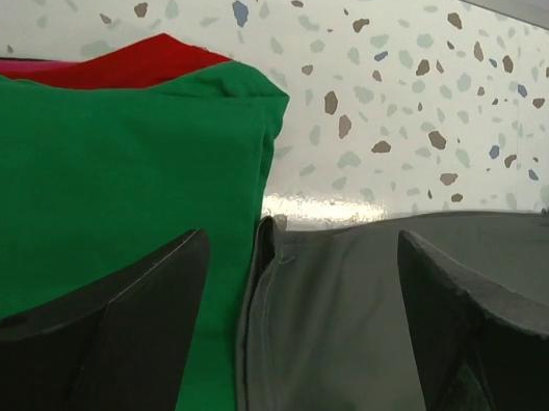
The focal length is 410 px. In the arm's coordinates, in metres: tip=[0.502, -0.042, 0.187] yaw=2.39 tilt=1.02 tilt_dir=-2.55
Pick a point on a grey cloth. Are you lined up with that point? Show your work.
Grey cloth: pixel (324, 347)
Where the gripper would land if it went straight down: (256, 234)
Error right in the picture ≈ 0.069 m
Error up in the picture ≈ -0.084 m
Picture right, in the arm's axes = (cos(yaw), sin(yaw)) = (cos(2.39), sin(2.39)) = (-0.731, 0.683)
Picture up, in the arm's axes = (-sin(yaw), cos(yaw)) = (-0.683, -0.731)
Move = error right × picture right + error up × picture up = 0.069 × (-0.731, 0.683) + (-0.084) × (-0.683, -0.731) = (0.007, 0.109) m
New position = tip + move = (0.502, -0.042) + (0.007, 0.109) = (0.509, 0.067) m
Distance to move = √(0.007² + 0.109²) = 0.109 m
Lined up (within 0.02 m)? 0.109 ≥ 0.02, so no
